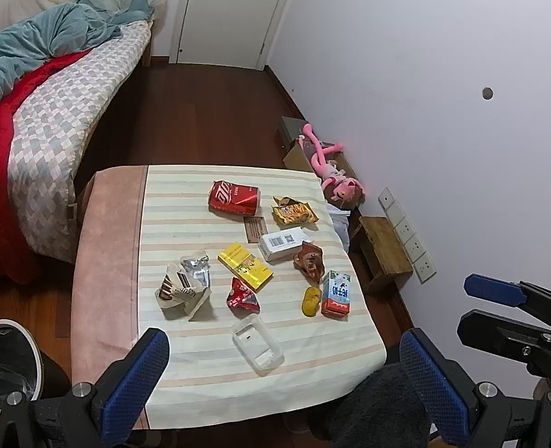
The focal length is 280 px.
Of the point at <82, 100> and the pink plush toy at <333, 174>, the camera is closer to the point at <82, 100>.
